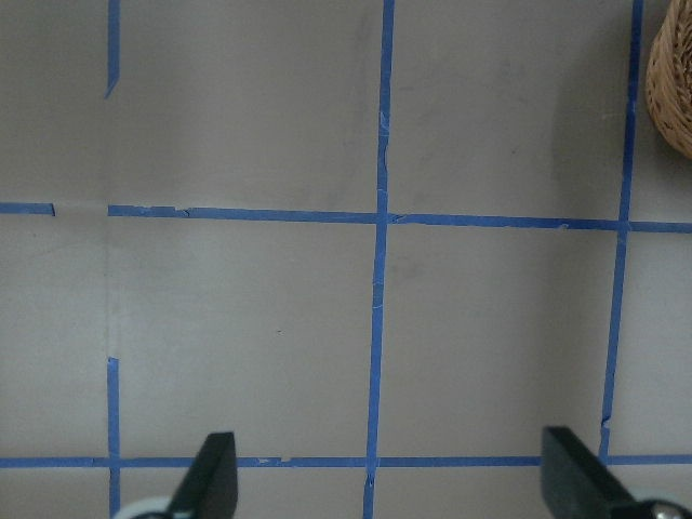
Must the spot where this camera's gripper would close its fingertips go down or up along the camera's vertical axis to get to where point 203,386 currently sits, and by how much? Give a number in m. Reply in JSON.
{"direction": "down", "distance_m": 0.060}

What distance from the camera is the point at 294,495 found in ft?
1.60

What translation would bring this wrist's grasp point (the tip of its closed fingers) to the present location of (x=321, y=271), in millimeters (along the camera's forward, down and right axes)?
(307, -48, -36)

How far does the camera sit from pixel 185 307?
1.515 feet

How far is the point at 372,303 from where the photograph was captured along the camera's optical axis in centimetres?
47.4

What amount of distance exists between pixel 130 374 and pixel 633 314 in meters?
0.48

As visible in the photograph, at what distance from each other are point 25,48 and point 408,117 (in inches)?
13.35

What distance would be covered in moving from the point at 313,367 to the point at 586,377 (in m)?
0.27

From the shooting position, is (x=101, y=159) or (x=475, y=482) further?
(x=475, y=482)

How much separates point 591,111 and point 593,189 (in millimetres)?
73

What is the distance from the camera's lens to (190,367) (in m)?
0.47

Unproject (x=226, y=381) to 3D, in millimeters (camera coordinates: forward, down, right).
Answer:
(471, 113, -114)

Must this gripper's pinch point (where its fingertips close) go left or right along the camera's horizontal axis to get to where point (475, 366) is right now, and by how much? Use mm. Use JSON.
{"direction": "right", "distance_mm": 111}

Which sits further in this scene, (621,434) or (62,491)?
(621,434)

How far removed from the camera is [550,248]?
48.0cm

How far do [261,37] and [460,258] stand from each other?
27.0 cm

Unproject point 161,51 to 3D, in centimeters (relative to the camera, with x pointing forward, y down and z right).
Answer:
(43.9, -18.4, -16.3)

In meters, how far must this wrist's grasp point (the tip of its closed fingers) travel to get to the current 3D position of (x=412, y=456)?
0.36

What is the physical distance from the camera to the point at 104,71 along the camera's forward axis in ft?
1.44

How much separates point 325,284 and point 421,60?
223 millimetres

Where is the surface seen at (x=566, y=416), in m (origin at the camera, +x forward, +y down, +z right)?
(0.498, 0.155, 0.217)

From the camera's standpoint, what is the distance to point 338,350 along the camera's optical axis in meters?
0.48

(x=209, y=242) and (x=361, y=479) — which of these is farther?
(x=361, y=479)

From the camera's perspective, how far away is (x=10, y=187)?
0.44m

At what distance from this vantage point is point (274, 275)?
465 millimetres
